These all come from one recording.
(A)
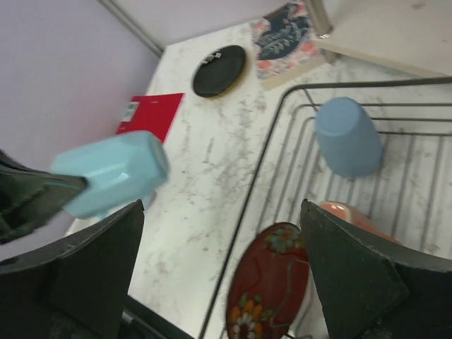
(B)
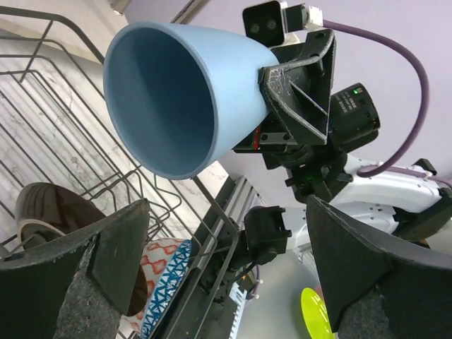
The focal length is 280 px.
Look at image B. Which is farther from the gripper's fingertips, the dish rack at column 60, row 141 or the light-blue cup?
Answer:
the dish rack
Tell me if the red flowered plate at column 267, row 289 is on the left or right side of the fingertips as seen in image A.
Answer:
right
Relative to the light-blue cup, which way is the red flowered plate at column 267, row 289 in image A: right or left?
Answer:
left
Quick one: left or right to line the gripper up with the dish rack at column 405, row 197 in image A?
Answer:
right
